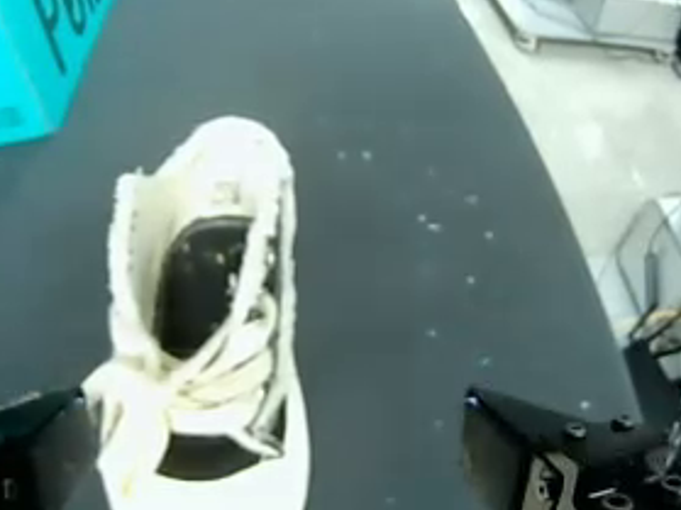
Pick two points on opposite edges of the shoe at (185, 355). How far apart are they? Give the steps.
Physical size ≈ 7.0 cm
Endpoints: (111, 360), (291, 350)
Apparent size = √((291 - 111)² + (360 - 350)²) = 180 px
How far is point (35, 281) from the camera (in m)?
0.32
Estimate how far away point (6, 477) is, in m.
0.07
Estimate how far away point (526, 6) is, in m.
1.77
